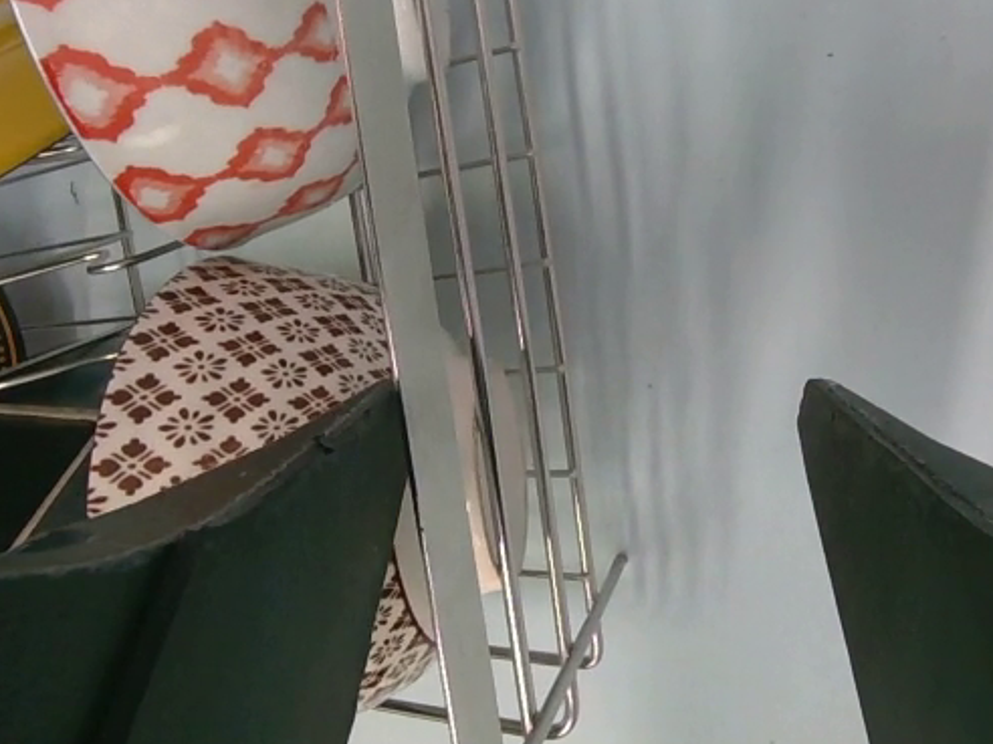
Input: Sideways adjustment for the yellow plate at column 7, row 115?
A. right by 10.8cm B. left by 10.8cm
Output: B
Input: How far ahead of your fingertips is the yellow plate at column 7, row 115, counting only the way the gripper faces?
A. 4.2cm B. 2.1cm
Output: A
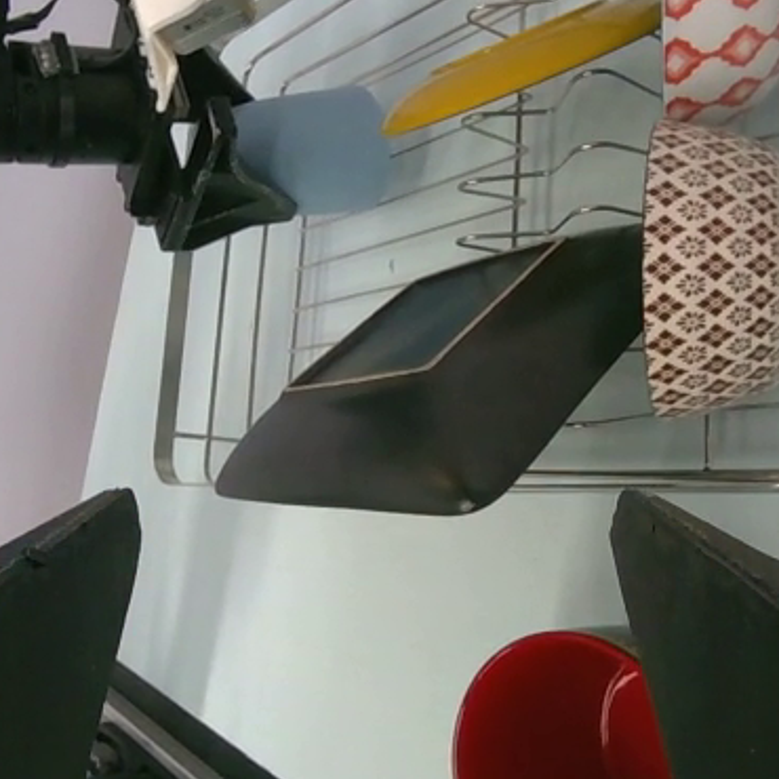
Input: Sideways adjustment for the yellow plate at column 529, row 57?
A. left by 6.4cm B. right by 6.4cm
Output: B
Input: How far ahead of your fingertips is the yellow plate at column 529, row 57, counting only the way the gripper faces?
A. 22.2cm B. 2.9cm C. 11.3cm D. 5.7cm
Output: A
